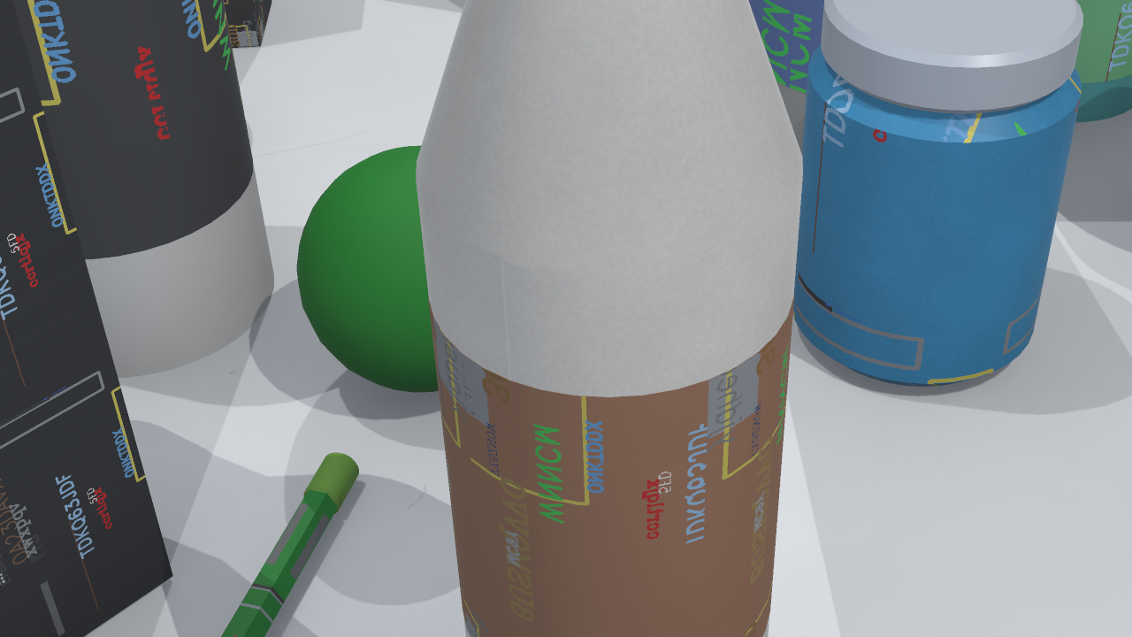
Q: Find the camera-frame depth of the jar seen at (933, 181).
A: 0.353 meters
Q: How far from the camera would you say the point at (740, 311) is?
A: 0.221 meters
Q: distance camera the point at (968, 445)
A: 0.379 meters
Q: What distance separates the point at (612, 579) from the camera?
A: 0.246 meters
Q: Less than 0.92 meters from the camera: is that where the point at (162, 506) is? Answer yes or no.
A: yes
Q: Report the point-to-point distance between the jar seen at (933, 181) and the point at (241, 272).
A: 0.190 meters
